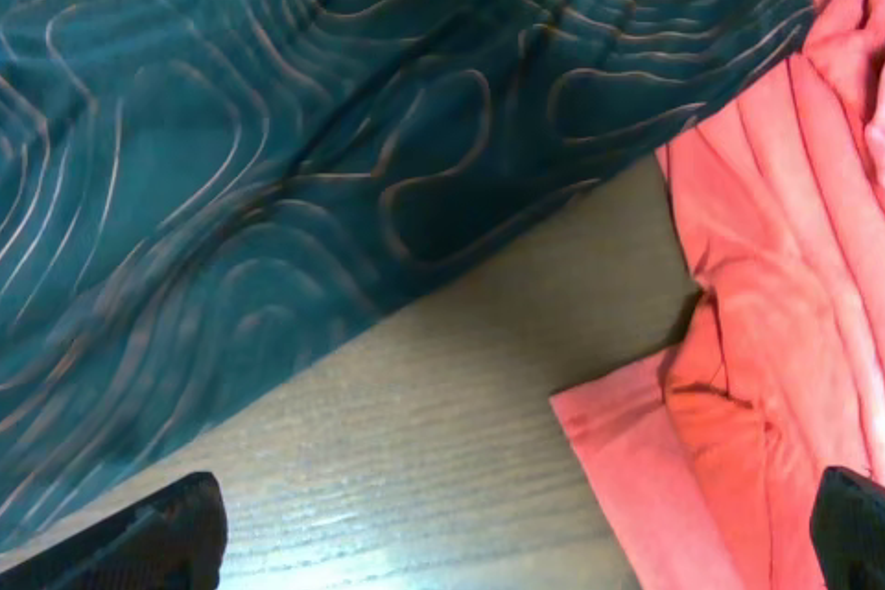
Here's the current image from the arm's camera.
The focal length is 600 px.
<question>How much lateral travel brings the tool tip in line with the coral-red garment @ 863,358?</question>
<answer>15.5 centimetres right.</answer>
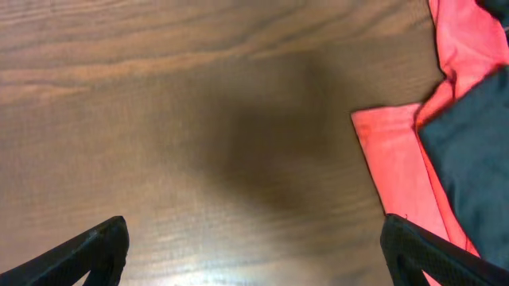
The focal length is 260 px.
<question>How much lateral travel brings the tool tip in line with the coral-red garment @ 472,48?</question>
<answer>18.0 centimetres right.</answer>
